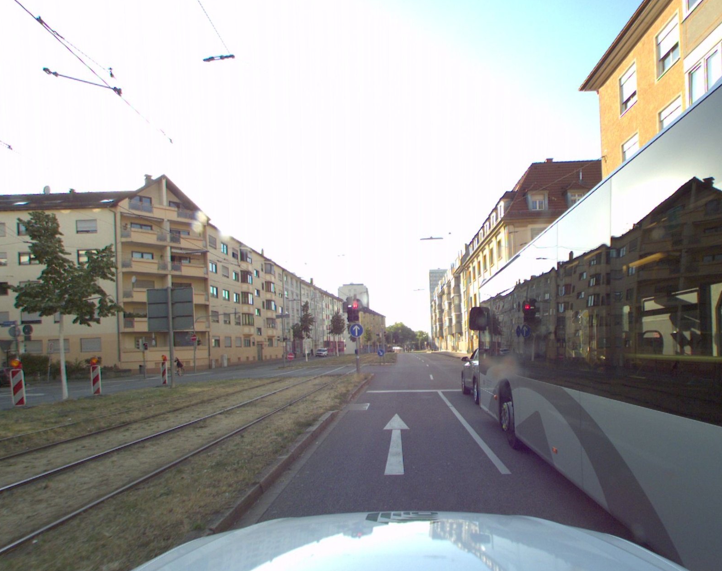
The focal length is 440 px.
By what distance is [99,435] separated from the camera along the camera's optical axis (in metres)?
8.87

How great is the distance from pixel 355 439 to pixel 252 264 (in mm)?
59236

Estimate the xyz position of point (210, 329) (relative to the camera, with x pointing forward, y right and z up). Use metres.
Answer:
(47.45, -15.59, -4.77)

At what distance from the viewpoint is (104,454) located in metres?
6.89

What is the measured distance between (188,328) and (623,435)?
1912 cm

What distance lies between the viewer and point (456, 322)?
64.3 meters

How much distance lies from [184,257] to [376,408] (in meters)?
42.2

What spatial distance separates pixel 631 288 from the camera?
15.0ft

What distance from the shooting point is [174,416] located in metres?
11.2

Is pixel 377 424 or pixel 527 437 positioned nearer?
pixel 527 437

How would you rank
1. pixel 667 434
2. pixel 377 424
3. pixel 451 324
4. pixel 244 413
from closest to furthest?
pixel 667 434 → pixel 377 424 → pixel 244 413 → pixel 451 324

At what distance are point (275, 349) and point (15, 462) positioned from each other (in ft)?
215

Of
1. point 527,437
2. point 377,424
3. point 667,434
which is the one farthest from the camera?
point 377,424

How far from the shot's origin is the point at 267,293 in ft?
227

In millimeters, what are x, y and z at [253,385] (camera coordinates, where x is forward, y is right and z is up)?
(19788, -4765, -4459)

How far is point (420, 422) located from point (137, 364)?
134ft

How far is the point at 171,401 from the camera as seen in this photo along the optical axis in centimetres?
1439

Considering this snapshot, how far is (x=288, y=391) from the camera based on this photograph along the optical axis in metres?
16.3

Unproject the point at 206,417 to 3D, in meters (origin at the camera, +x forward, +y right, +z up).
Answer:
(10.55, -3.66, -3.14)

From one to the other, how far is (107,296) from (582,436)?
15277 mm

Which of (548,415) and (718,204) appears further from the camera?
(548,415)

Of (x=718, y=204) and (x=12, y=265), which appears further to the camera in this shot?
(x=12, y=265)

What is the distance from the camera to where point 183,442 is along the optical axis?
7.61 metres
